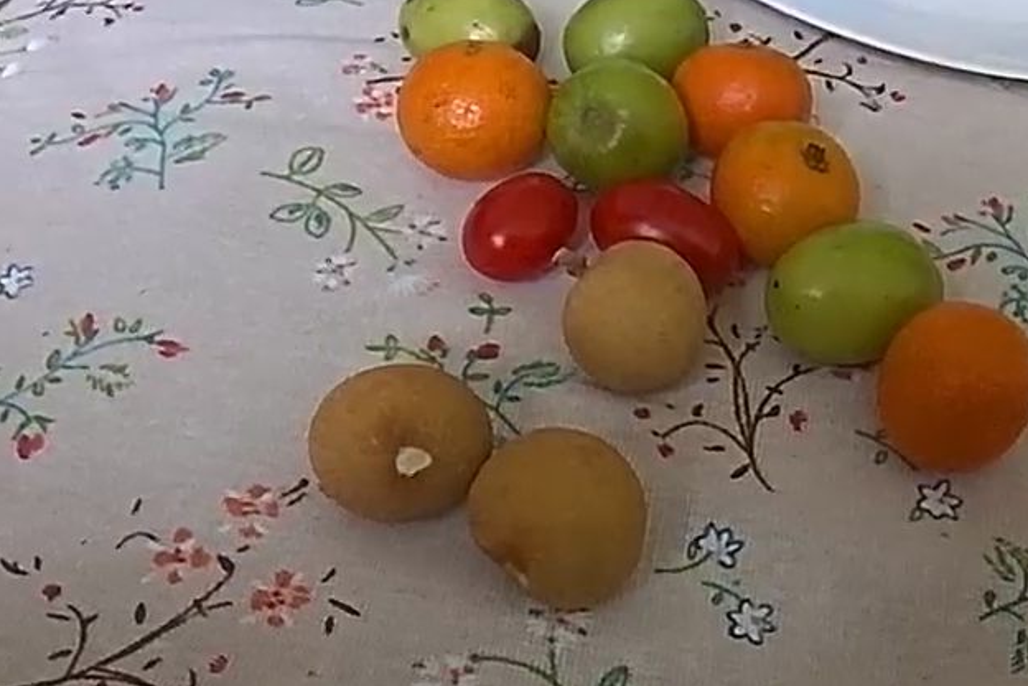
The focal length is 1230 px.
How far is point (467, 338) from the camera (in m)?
0.24
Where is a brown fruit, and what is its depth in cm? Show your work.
Pixel: (401, 442)
Endpoints: (308, 443), (491, 443)
Span in pixels = 491 - 308 = 183 px
Real span ~ 3.0 cm
Depth = focal length * real span / span in pixels = 1230 * 3.0 / 183 = 20.2 cm
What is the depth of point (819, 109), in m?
0.28
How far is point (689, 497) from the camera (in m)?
0.22
